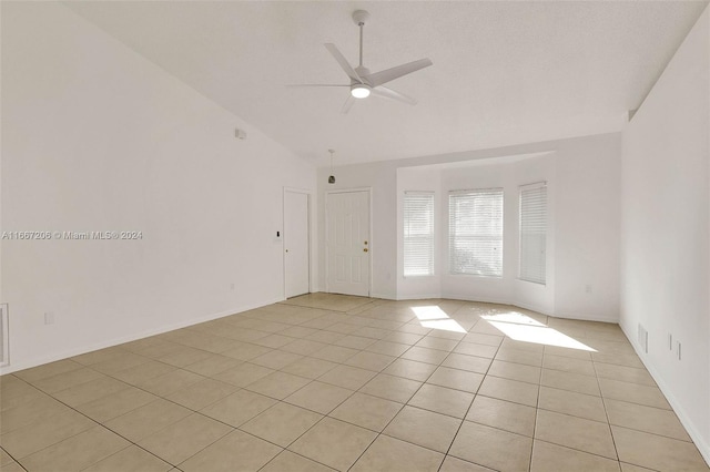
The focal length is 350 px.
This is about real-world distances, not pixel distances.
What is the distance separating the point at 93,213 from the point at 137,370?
183 cm

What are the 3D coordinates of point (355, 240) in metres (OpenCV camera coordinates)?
(0.01, 0.10, 6.86)

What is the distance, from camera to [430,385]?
298 cm

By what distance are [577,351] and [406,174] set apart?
3873 mm

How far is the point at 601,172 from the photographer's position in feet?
15.7

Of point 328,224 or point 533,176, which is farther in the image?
point 328,224

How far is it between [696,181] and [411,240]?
4.44 metres

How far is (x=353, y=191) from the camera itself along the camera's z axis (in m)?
6.87

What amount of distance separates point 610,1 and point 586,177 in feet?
9.26

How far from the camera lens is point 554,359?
3523 millimetres

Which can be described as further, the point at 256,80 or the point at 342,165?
the point at 342,165

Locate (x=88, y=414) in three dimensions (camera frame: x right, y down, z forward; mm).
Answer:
(-1944, 1306, 2557)

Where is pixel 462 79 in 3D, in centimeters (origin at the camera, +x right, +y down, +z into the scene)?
(116, -169, 379)

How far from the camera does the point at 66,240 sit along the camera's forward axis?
3.69 m

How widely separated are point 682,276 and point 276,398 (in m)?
3.10

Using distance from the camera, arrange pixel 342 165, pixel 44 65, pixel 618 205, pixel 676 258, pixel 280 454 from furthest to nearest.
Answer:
pixel 342 165 → pixel 618 205 → pixel 44 65 → pixel 676 258 → pixel 280 454

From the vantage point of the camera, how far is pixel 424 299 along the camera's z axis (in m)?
6.44

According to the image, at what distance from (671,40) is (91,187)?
560 cm

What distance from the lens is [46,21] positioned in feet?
11.5

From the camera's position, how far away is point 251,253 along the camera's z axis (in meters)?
5.80

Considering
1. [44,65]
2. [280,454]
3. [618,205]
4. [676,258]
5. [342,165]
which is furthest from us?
[342,165]

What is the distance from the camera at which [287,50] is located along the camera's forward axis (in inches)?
145
